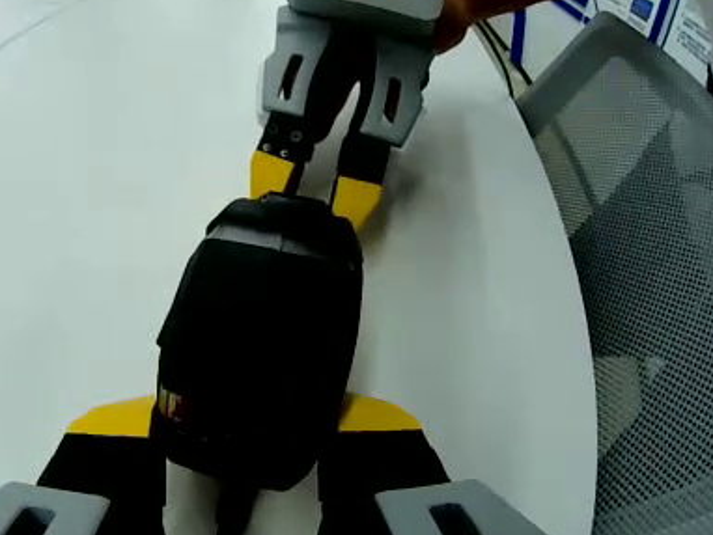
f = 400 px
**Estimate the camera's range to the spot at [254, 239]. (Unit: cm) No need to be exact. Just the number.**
9

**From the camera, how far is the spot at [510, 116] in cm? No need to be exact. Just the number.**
37

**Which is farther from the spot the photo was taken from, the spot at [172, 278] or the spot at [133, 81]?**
spot at [133, 81]

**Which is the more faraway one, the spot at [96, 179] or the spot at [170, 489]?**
spot at [96, 179]

